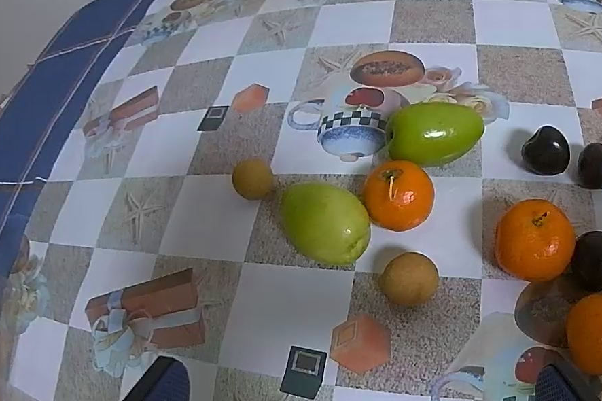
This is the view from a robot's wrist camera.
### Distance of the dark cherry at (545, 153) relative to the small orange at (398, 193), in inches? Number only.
3

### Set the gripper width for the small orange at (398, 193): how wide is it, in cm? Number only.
4

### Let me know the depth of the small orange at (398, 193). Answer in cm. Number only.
20

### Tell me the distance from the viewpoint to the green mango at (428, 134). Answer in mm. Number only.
214

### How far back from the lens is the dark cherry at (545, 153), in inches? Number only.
8

